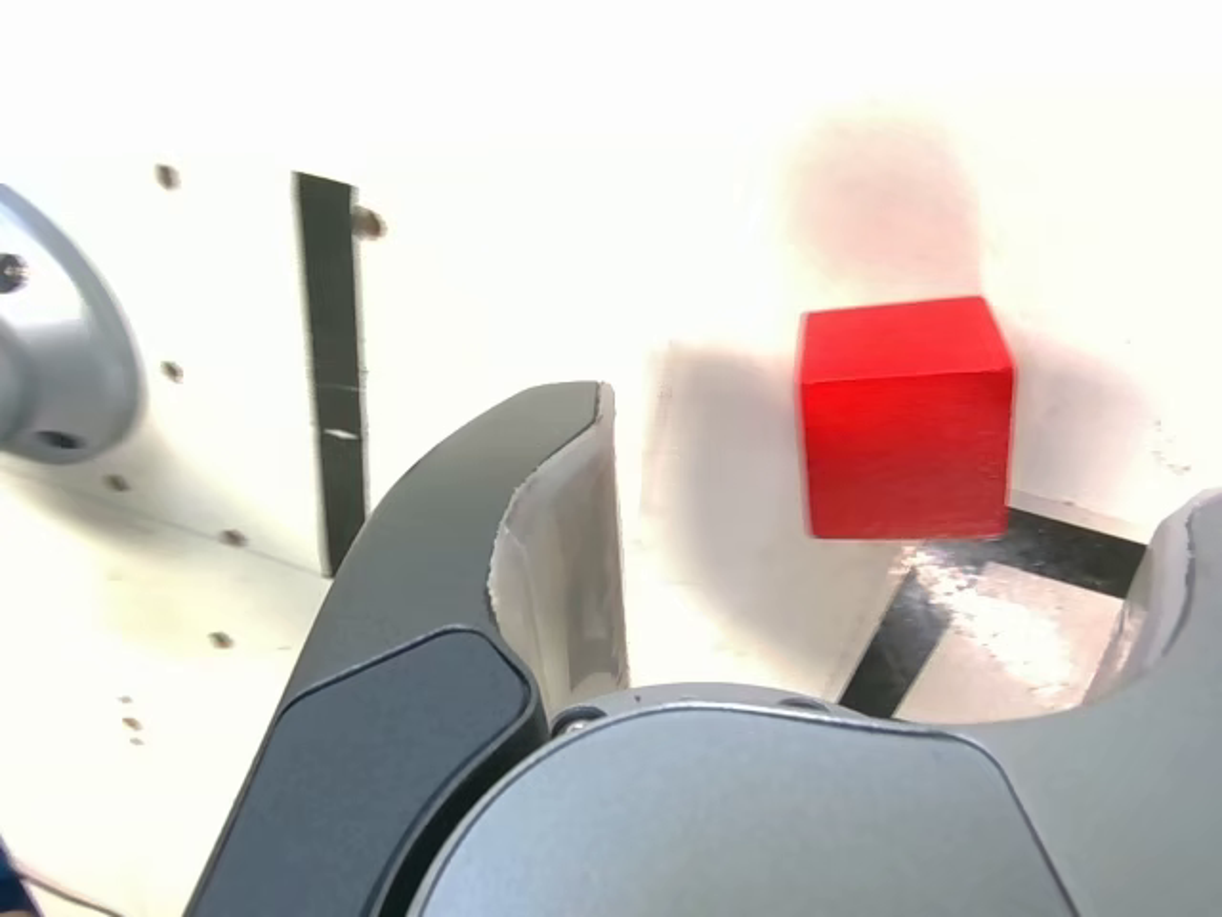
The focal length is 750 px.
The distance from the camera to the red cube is 5.7 inches.
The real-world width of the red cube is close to 1.6 inches.
